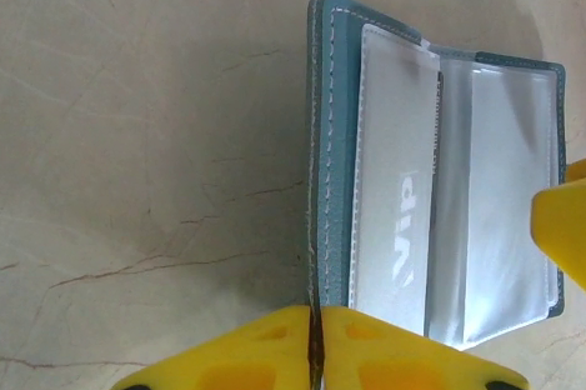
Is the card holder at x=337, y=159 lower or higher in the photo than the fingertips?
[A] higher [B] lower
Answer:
[A]
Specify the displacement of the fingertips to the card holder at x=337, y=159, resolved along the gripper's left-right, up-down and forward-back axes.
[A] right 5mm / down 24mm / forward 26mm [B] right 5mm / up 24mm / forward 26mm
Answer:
[B]
